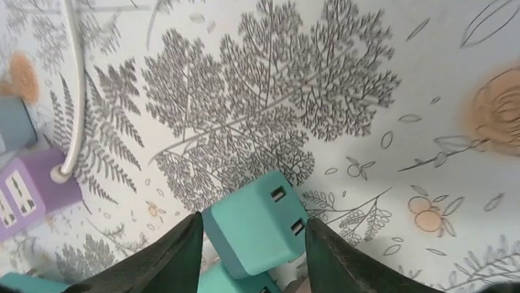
If you ran a tape measure from the lens to each object, which of the purple multi-socket or the teal plug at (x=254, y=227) would give the smaller reading?
the teal plug

Which should a helper touch first if told to work through the objects from left to right in this photo, the purple multi-socket or the teal plug?
the purple multi-socket

For which would a laser rangefinder at the camera measure a shorter light flight time: the teal plug or the purple multi-socket?
the teal plug

Suppose someone pokes the purple multi-socket so it slides left in the picture; does it go away from the centre or toward the centre of the frame?
away from the centre

